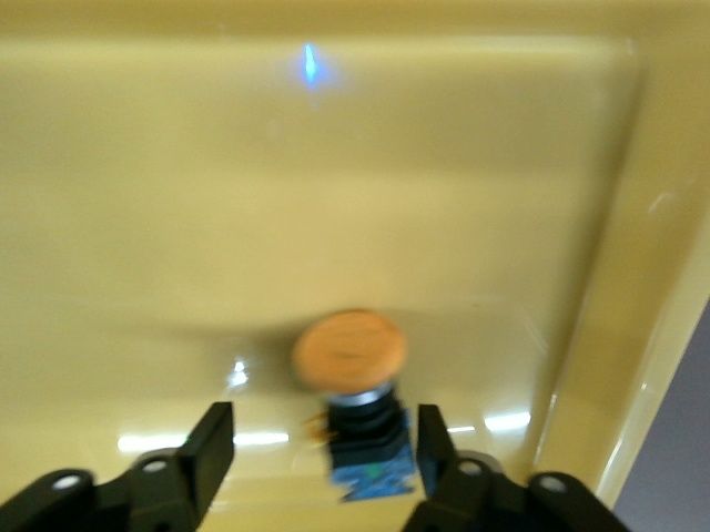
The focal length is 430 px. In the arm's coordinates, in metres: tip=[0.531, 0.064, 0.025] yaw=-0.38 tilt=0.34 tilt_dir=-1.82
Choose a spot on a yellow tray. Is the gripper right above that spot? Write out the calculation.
Yellow tray: at (334, 166)
Spot straight below the gripper: (329, 422)
Gap right in the picture ≈ 0.005 m
Gap up in the picture ≈ 0.093 m
Picture right, in the arm's axes = (cos(yaw), sin(yaw)) = (cos(-0.38), sin(-0.38)) = (0.929, -0.371)
Picture up, in the arm's axes = (-sin(yaw), cos(yaw)) = (0.371, 0.929)
Move = gap right × picture right + gap up × picture up = 0.005 × (0.929, -0.371) + 0.093 × (0.371, 0.929) = (0.039, 0.085) m
Target = tip + move = (0.531, 0.064) + (0.039, 0.085) = (0.570, 0.149) m
Length of the move = √(0.039² + 0.085²) = 0.094 m
Lined up (within 0.02 m)? 0.094 ≥ 0.02, so no
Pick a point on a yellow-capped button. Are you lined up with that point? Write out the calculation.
Yellow-capped button: at (353, 361)
Spot straight below the gripper: (329, 422)
Gap right in the picture ≈ 0.009 m
Gap up in the picture ≈ 0.027 m
Picture right, in the arm's axes = (cos(yaw), sin(yaw)) = (cos(-0.38), sin(-0.38)) = (0.929, -0.371)
Picture up, in the arm's axes = (-sin(yaw), cos(yaw)) = (0.371, 0.929)
Move = gap right × picture right + gap up × picture up = 0.009 × (0.929, -0.371) + 0.027 × (0.371, 0.929) = (0.018, 0.022) m
Target = tip + move = (0.531, 0.064) + (0.018, 0.022) = (0.549, 0.086) m
Length of the move = √(0.018² + 0.022²) = 0.028 m
Lined up (within 0.02 m)? 0.028 ≥ 0.02, so no
